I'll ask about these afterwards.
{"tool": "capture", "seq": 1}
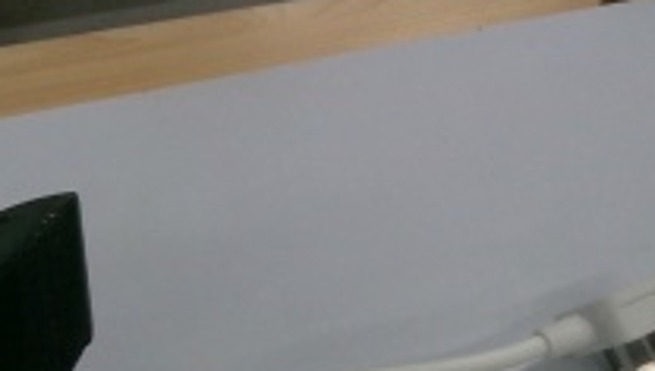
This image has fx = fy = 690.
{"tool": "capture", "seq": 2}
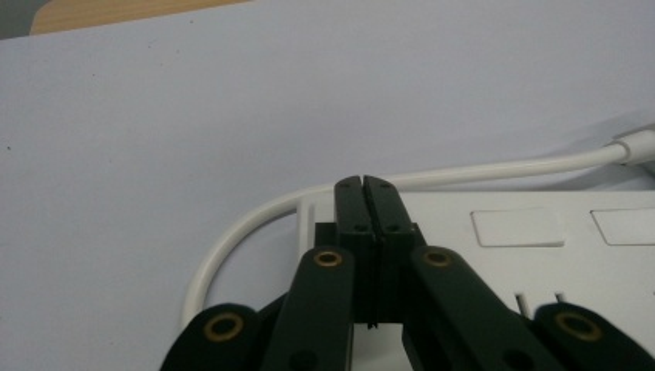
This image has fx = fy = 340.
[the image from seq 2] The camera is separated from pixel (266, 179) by 160 millimeters.
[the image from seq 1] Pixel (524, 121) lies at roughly 350 millimeters from the camera.
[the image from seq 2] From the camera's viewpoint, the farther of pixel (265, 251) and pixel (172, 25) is pixel (172, 25).
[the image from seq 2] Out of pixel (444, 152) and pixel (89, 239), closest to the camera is pixel (89, 239).
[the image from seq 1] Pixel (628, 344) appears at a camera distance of 233 millimeters.
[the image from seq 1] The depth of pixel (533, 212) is 303 millimeters.
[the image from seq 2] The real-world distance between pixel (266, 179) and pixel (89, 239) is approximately 79 millimeters.
